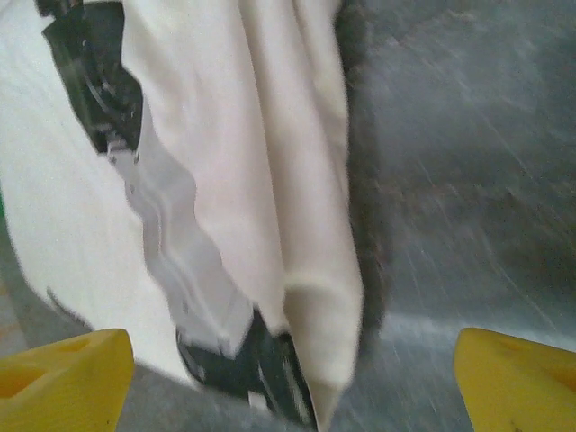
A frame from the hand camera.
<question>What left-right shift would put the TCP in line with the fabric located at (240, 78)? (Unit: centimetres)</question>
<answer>1.7 centimetres to the left.</answer>
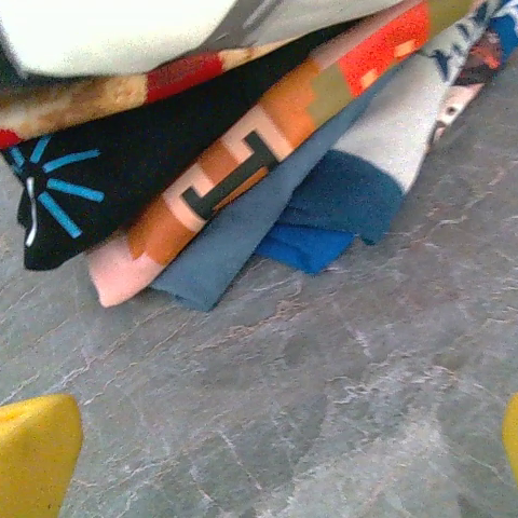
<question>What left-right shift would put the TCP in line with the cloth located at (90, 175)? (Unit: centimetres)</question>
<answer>7.8 centimetres to the left.</answer>
